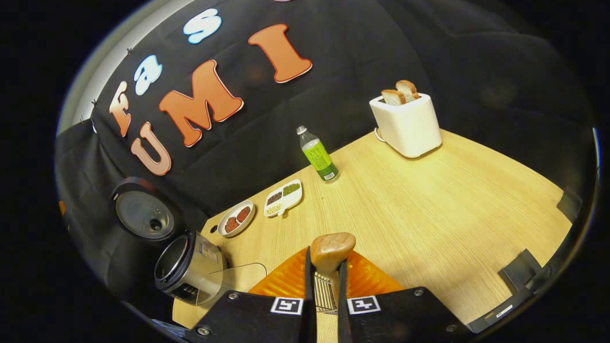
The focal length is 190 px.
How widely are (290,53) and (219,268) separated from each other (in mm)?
836

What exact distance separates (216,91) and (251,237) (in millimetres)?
657

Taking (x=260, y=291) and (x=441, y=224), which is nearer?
(x=260, y=291)

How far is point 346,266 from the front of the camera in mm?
102

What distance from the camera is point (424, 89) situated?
0.620 m

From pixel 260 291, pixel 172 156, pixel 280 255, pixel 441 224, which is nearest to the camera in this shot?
pixel 260 291

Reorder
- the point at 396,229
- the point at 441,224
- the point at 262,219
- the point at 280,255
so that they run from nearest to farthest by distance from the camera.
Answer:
1. the point at 441,224
2. the point at 396,229
3. the point at 280,255
4. the point at 262,219

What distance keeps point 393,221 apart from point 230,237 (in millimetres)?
583

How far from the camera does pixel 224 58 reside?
571 mm

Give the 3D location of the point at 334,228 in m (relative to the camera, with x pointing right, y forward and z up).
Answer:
(0.065, 0.392, -0.145)

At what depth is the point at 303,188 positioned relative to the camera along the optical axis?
2.107ft

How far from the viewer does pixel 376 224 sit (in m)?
0.332

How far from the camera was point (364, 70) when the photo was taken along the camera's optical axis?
0.603 metres

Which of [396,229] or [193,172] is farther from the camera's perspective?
[193,172]

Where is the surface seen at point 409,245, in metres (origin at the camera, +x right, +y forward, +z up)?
(0.170, 0.246, -0.142)

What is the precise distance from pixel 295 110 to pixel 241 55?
367 millimetres

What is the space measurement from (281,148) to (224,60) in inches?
20.39

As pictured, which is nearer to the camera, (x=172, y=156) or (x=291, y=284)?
(x=291, y=284)

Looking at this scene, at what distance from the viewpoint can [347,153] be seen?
2.193 feet

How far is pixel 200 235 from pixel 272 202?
0.294m

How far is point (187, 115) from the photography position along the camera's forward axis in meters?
0.680

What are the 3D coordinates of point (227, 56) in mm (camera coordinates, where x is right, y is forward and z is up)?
(-337, 568, 527)

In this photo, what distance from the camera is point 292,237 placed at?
442 mm
